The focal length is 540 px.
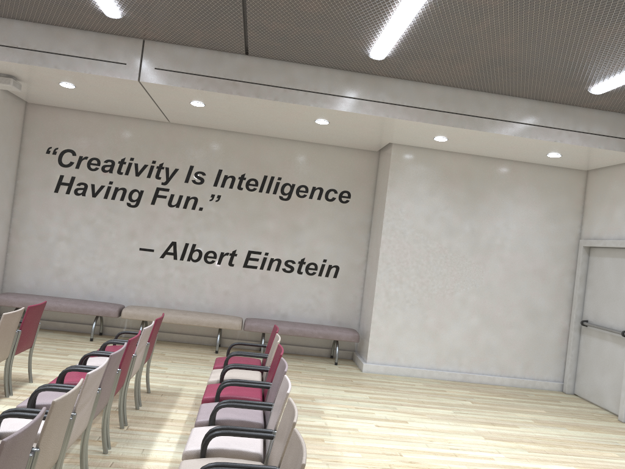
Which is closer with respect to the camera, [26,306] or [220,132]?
[26,306]

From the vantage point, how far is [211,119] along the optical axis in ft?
26.7

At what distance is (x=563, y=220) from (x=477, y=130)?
2778mm

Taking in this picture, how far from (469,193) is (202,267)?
4.41 m

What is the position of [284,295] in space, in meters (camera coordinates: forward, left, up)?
(8.96, 0.47, -1.00)

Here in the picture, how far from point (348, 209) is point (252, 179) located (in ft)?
5.48

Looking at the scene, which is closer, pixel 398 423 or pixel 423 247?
pixel 398 423

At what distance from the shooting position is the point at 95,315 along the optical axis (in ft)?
26.5

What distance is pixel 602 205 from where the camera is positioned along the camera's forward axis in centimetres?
815

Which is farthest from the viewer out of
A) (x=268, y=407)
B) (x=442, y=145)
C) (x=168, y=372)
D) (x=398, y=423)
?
(x=442, y=145)

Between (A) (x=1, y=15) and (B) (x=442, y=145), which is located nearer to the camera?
(A) (x=1, y=15)

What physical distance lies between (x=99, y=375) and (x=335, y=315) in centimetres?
583

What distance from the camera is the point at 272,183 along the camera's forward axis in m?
8.95

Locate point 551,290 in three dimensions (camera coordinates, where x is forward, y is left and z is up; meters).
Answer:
(8.55, -3.77, -0.87)

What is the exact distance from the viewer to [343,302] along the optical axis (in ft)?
29.7

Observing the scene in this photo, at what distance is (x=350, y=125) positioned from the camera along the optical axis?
739 cm

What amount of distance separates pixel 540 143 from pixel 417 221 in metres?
2.10

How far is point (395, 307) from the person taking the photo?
27.2ft

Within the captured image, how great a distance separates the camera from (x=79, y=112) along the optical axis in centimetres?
863

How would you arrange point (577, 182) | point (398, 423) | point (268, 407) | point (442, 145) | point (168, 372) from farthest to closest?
1. point (577, 182)
2. point (442, 145)
3. point (168, 372)
4. point (398, 423)
5. point (268, 407)

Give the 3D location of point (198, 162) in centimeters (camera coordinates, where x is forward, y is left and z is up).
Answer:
(883, 187, 119)

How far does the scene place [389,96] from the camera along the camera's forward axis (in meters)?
6.72

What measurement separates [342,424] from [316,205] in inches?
165
